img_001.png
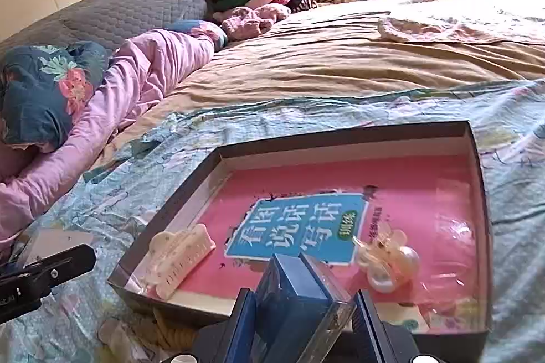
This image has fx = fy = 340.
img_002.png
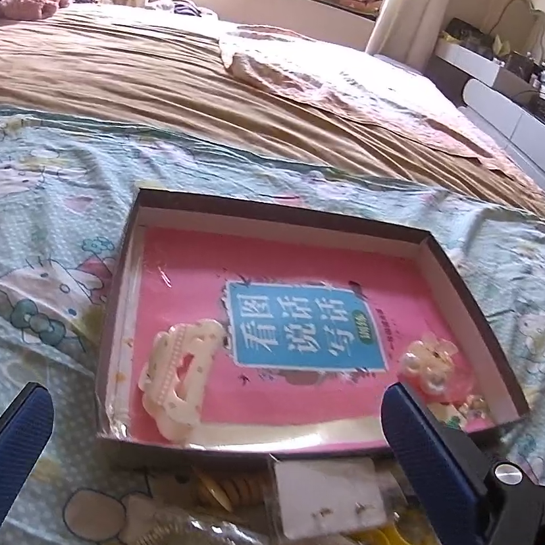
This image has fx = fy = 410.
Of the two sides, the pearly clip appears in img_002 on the left.
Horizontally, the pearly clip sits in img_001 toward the right.
